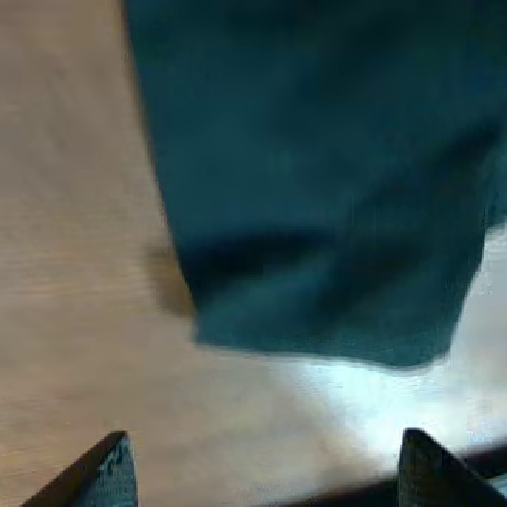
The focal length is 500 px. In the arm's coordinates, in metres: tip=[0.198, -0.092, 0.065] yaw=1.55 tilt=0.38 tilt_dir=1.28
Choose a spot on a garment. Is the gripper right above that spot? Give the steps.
Garment: at (370, 124)
Going straight down, the gripper lands at: (176, 258)
Gap right in the picture ≈ 0.065 m
Gap up in the picture ≈ 0.036 m
Picture right, in the arm's axes = (cos(yaw), sin(yaw)) = (cos(1.55), sin(1.55)) = (0.021, 1.000)
Picture up, in the arm's axes = (-sin(yaw), cos(yaw)) = (-1.000, 0.021)
Move = gap right × picture right + gap up × picture up = 0.065 × (0.021, 1.000) + 0.036 × (-1.000, 0.021) = (-0.035, 0.066) m
New position = tip + move = (0.198, -0.092) + (-0.035, 0.066) = (0.163, -0.026) m
Length of the move = √((-0.035)² + 0.066²) = 0.075 m
Lined up (within 0.02 m)? 0.075 ≥ 0.02, so no
